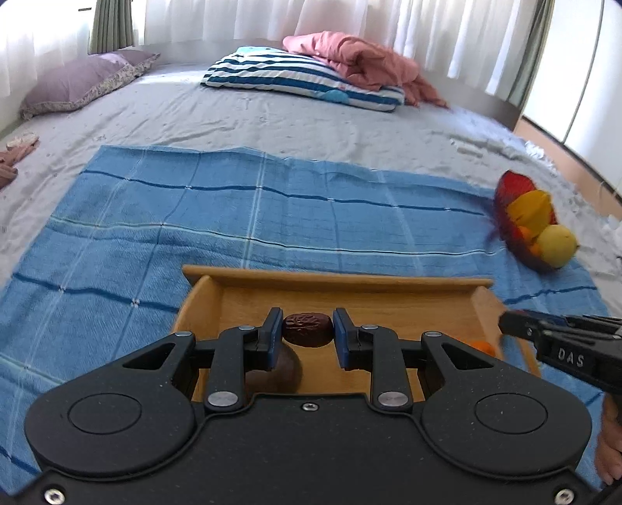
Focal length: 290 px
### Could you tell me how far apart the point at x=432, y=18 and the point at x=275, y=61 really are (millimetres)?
937

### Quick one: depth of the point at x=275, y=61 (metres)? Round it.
0.86

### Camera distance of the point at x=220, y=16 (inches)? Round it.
40

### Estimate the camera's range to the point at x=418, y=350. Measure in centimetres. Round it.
9

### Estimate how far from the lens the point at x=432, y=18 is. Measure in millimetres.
1047

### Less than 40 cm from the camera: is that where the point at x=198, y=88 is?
no

